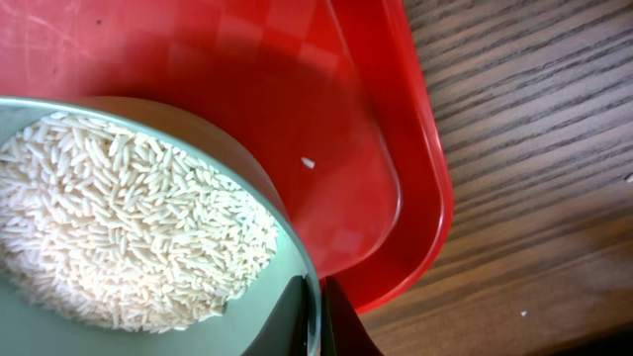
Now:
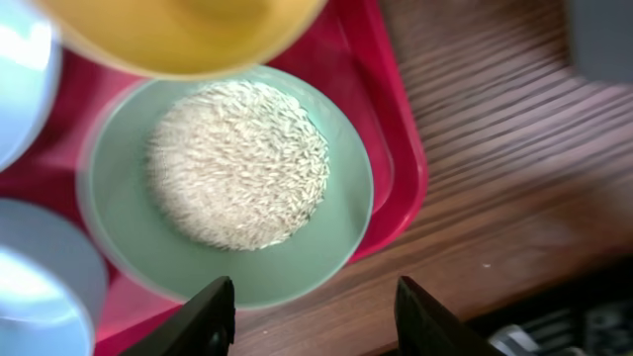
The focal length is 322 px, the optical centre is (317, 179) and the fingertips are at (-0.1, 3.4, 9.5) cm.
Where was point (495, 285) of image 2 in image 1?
[532, 335]
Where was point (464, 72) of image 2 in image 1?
[519, 47]
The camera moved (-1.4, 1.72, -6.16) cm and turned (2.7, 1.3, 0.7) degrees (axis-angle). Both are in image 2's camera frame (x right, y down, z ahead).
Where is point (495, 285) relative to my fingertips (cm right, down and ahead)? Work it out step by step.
Match in image 1: (532, 335)
Lens distortion: small
Without the rotation = (532, 335) rotated by (-2.7, -1.3, -0.7) degrees = (529, 349)
Disparity in y = 349 − 285 = 64 px
Pixels from centre = 349 − 179 = 170 px
Depth = (focal length × move down − pixels from centre × move ahead) ÷ disparity = (322 × 1.72 − 170 × (-6.16)) ÷ 64 = (553.84 − (-1047.2)) ÷ 64 = 1601.04 ÷ 64 = 25.0 cm
Right of the camera ≈ 14.0 cm
Down from the camera ≈ 8.3 cm
Offset = (right, down, depth) − fingertips = (14.0, 8.3, 25.0) − (-0.1, 3.4, 9.5) = (14.1, 4.9, 15.5) cm
Would the fingertips close on that exact spot? no
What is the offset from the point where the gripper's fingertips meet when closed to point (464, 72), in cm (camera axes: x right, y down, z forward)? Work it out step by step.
Match in image 1: (519, 47)
Lens distortion: small
Without the rotation = (519, 47) rotated by (-2.7, -1.3, -0.7) degrees = (504, 64)
Disparity in x = 504 − 464 = 40 px
Pixels from centre = 504 − 317 = 187 px
Depth = (focal length × move right − pixels from centre × move ahead) ÷ disparity = (322 × (-1.4) − 187 × (-6.16)) ÷ 40 = (-450.8 − (-1151.92)) ÷ 40 = 701.12 ÷ 40 = 17.5 cm
Right of the camera = (x − centre x) × depth ÷ focal length = (464 − 317) × 17.5 ÷ 322 = 8.0 cm
Down from the camera = (y − centre y) × depth ÷ focal length = (72 − 179) × 17.5 ÷ 322 = -5.8 cm
Offset = (right, down, depth) − fingertips = (8.0, -5.8, 17.5) − (-0.1, 3.4, 9.5) = (8.1, -9.2, 8.0) cm
Would the fingertips close on that exact spot? no
